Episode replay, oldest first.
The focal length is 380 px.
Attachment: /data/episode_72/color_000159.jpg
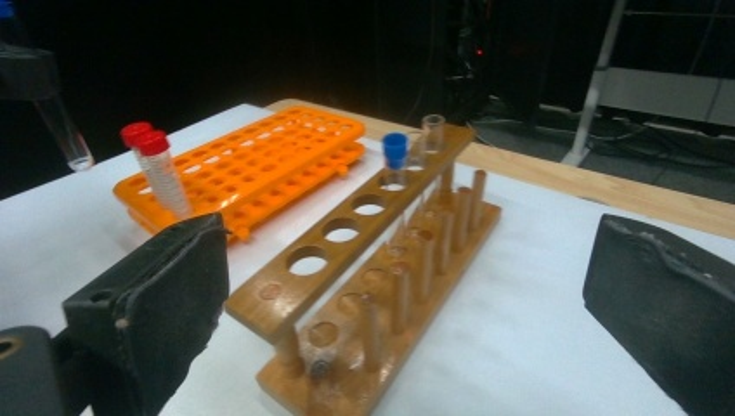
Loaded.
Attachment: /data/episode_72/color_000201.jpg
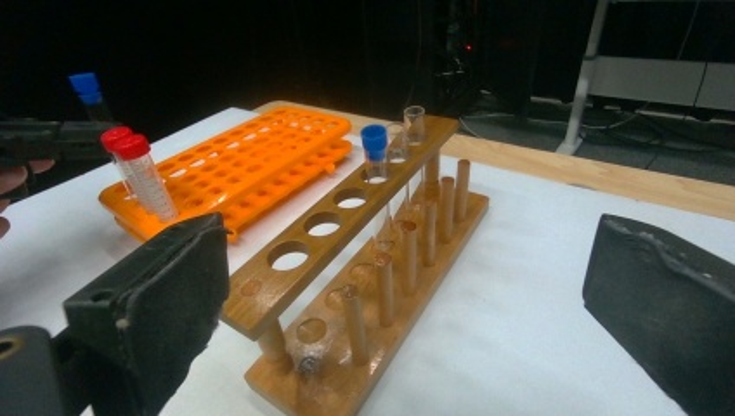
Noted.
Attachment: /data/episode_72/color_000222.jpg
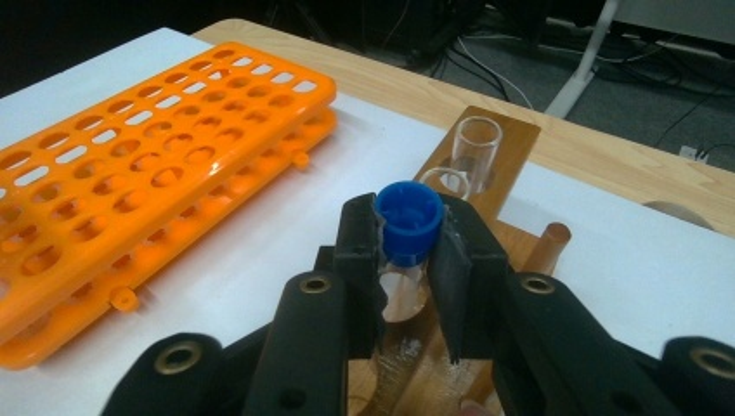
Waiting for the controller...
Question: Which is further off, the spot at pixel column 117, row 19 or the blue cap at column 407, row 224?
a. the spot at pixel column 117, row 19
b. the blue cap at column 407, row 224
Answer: a. the spot at pixel column 117, row 19

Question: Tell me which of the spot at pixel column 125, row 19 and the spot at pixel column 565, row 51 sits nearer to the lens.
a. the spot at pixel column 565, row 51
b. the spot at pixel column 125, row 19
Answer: b. the spot at pixel column 125, row 19

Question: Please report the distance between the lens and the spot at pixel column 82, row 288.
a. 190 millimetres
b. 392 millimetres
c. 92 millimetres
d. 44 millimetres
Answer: a. 190 millimetres

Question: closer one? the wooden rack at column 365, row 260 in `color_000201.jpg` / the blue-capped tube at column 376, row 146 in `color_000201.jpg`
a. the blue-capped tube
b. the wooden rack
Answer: a. the blue-capped tube

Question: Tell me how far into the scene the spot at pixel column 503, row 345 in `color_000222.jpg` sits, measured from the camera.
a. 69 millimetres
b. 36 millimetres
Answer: a. 69 millimetres

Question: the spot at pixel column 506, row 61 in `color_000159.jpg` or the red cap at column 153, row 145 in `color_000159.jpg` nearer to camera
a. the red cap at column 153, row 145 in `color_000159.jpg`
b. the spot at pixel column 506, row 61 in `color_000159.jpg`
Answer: a. the red cap at column 153, row 145 in `color_000159.jpg`

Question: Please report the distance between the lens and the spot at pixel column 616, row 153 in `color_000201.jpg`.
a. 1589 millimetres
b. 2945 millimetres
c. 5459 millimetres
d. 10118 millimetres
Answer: a. 1589 millimetres

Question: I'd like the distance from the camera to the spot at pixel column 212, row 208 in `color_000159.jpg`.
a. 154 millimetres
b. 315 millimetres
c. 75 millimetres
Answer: b. 315 millimetres

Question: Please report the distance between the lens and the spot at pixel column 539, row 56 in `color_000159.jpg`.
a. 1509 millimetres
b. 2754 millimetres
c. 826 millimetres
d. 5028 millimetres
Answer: a. 1509 millimetres

